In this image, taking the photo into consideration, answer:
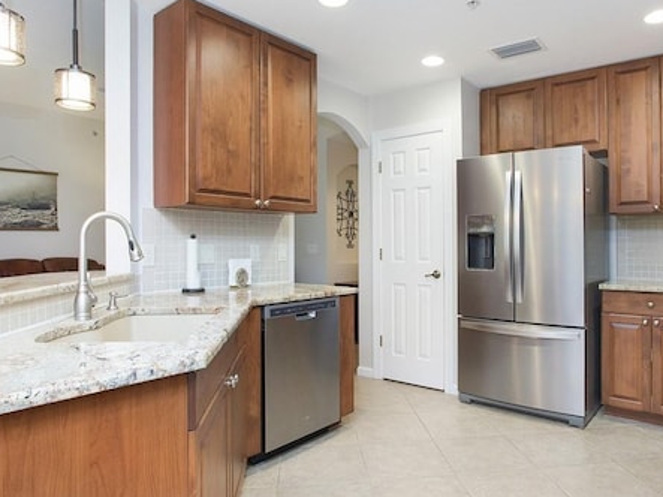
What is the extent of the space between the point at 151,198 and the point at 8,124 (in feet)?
13.1

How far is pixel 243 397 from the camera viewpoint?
223 cm

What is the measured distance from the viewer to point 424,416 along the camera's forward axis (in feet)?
10.4

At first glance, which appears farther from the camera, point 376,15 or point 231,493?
point 376,15

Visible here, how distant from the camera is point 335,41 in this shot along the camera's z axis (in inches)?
116

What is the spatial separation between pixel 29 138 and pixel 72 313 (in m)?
4.78

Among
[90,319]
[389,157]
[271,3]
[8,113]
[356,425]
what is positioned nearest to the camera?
[90,319]

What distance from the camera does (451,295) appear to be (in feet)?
11.8

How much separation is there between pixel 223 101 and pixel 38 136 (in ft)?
14.0

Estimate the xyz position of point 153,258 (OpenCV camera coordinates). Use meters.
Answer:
(-0.97, 0.05, 2.76)

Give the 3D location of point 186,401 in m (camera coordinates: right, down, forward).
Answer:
(-0.35, 0.38, 1.24)

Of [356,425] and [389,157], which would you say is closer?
[356,425]

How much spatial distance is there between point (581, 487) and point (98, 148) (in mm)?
6216

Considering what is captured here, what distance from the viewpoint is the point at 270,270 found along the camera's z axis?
3344 mm

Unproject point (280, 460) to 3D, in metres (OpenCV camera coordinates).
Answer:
(-0.26, 1.11, 2.60)

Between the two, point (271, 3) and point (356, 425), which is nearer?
point (271, 3)

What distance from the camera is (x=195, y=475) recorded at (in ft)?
4.09

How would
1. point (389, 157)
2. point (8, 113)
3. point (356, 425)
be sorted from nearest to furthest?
point (356, 425), point (389, 157), point (8, 113)

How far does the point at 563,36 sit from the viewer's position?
2793 millimetres

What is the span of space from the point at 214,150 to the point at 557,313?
7.32ft

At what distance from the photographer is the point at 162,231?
9.20 ft

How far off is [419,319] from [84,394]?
3008 millimetres

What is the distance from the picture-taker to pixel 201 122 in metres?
2.55
